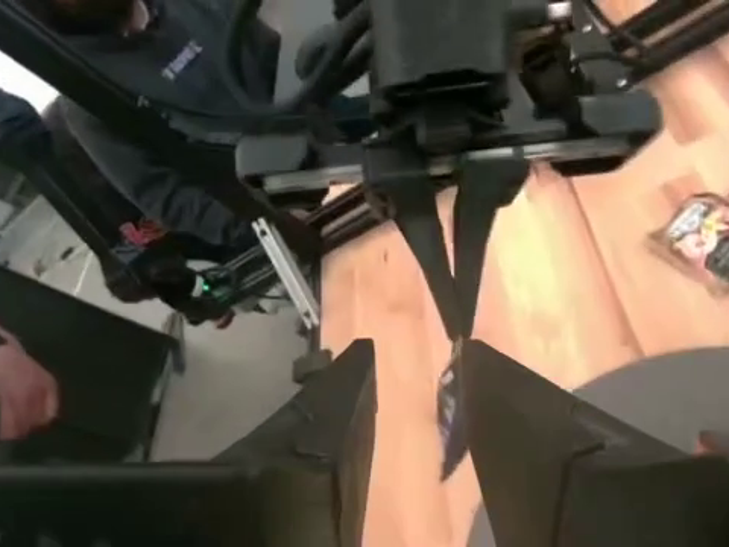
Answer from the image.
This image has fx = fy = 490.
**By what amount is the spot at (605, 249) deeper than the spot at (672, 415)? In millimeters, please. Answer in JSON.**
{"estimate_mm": 92}

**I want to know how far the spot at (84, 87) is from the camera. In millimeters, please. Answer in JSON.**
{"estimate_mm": 473}

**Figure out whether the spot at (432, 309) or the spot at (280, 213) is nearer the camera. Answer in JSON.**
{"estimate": "spot at (432, 309)"}

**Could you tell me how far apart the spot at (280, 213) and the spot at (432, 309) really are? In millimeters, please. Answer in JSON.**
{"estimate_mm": 239}

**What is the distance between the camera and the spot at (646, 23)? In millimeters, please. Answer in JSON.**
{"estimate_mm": 491}

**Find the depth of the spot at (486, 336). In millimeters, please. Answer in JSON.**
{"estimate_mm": 463}

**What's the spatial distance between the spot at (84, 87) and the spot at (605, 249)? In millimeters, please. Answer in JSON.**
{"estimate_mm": 507}

